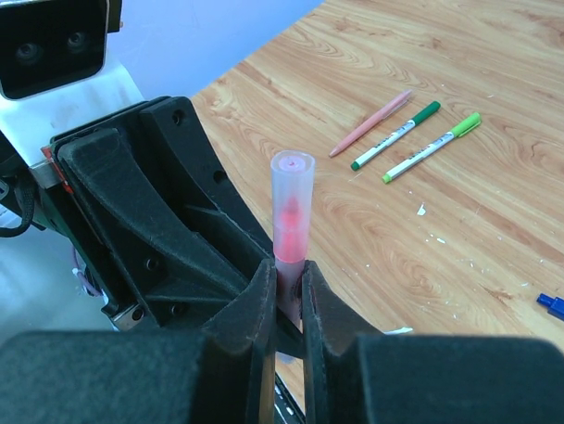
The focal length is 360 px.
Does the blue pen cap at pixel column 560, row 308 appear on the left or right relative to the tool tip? right
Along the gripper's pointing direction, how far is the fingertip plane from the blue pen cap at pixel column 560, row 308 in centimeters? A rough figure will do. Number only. 5
